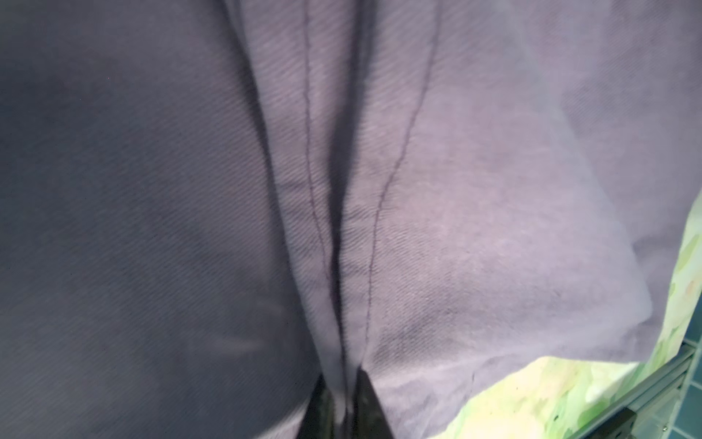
1. depth of the surface at (510,271) relative to the surface at (128,156), how much more
2.7 cm
2. Estimate the camera's range to the surface at (88,150).
6.5 cm
3. Of the surface at (569,50) and the surface at (393,79), which lies nearer to the camera?
the surface at (393,79)
4. Say the depth of the surface at (359,345).
9.5 cm
5. How far from the camera would you say the surface at (136,303) is?
7.8 cm
